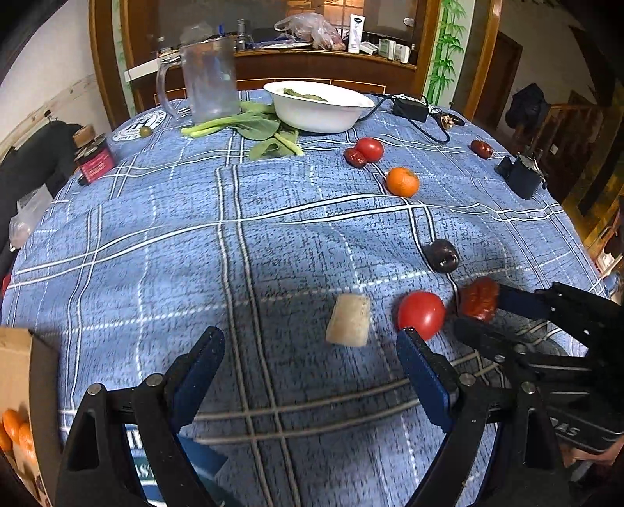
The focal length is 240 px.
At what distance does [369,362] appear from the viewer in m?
0.13

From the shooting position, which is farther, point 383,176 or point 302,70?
point 302,70

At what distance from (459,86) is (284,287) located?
1.14m

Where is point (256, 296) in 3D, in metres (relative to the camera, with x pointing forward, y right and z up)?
(0.149, -0.035, -0.022)

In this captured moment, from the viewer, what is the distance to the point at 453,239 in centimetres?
17.9

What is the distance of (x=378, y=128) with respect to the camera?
0.32 m

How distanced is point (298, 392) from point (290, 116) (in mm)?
292

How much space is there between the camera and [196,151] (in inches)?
10.14

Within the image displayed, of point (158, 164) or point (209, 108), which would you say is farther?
point (209, 108)

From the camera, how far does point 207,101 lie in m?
0.27

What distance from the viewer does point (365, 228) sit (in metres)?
0.19

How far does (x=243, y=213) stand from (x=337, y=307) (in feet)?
0.37

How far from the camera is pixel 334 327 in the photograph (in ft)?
0.39

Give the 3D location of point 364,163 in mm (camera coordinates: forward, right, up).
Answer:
(239, 58, 107)

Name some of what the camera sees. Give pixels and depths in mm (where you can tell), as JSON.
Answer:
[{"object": "beige chunk", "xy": [349, 320], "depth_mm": 119}, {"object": "jar", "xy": [96, 158]}, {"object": "cardboard box", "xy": [20, 374]}, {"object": "clear pitcher", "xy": [207, 82]}, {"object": "tomato", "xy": [421, 314], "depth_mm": 124}, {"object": "white bowl", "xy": [312, 117], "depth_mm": 253}]

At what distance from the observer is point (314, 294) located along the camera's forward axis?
6.00 inches

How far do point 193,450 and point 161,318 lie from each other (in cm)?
8.7

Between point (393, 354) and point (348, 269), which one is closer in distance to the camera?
point (393, 354)
